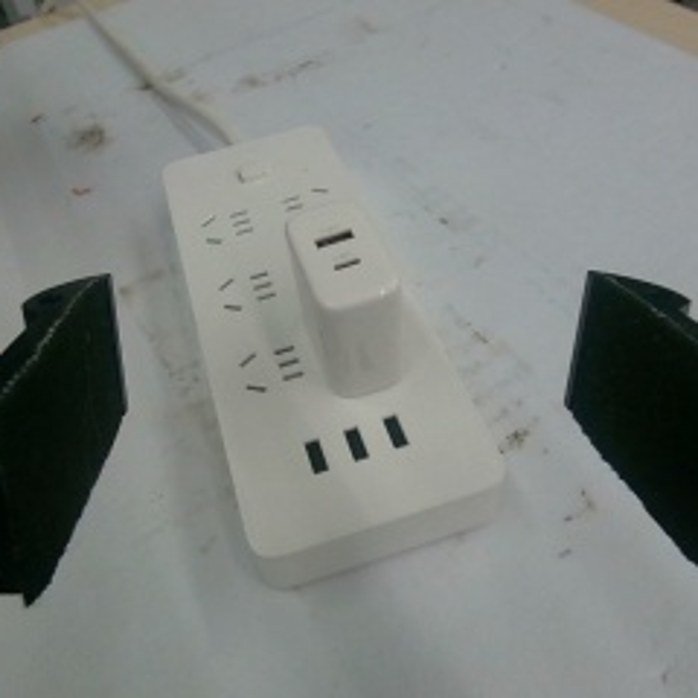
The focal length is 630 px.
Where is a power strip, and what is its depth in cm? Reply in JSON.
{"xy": [367, 472], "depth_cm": 20.5}
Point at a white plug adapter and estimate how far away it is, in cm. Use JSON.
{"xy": [344, 271], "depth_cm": 20.6}
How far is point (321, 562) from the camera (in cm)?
20.3
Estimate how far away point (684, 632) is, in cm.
19.2
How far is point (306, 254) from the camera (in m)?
0.212
